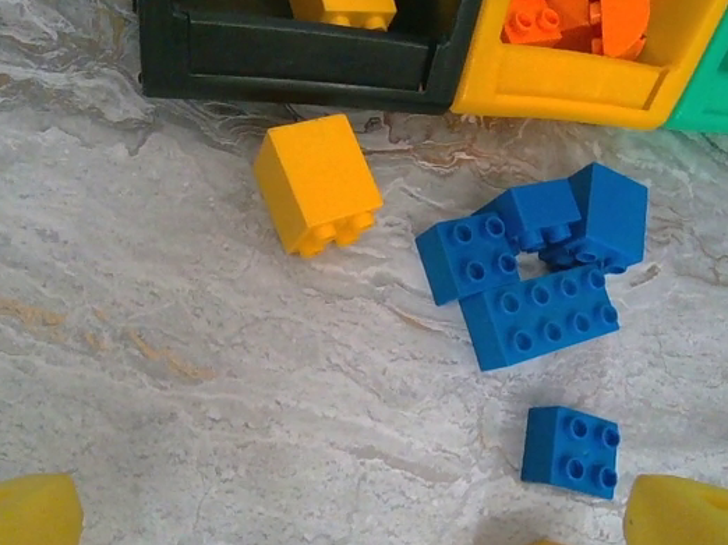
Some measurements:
gripper opening for the lone blue brick seen at (571,450) ... 37 mm.
width across the yellow brick seen at (317,181) ... 43 mm.
